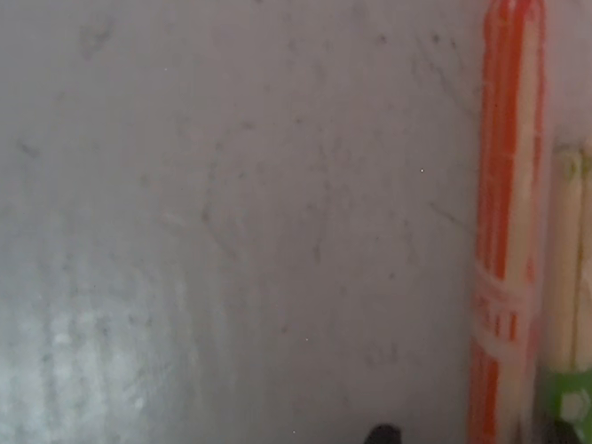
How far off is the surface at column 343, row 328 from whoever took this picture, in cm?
9.5 cm
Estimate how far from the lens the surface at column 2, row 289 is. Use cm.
9.3 cm
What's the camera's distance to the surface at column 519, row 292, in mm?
89 mm
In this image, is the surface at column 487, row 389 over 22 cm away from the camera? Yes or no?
No
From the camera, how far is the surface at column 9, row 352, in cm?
9.6 cm
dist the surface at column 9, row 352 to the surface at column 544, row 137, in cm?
7.7 cm
